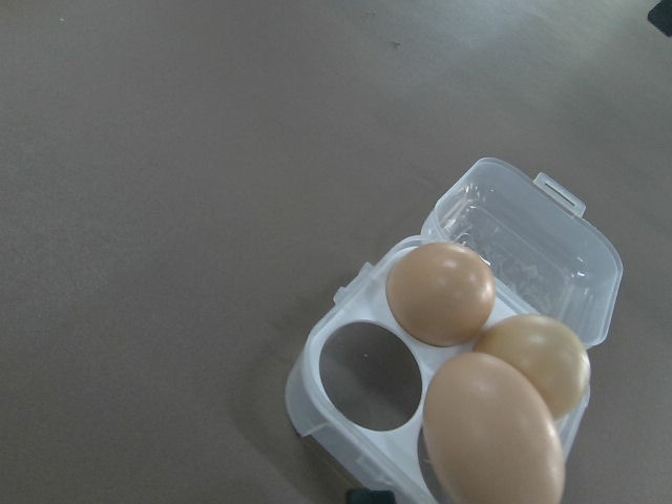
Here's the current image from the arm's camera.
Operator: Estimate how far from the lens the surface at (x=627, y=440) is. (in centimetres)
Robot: Its depth is about 24 centimetres.
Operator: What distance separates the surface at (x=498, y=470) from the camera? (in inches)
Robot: Approximately 6 inches.
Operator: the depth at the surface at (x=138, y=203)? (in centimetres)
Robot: About 23 centimetres from the camera.
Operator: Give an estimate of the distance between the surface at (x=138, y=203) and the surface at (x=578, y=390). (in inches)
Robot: It comes to 8 inches.
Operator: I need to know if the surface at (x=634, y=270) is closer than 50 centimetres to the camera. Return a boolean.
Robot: true
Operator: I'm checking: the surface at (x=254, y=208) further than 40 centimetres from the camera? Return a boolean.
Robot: false
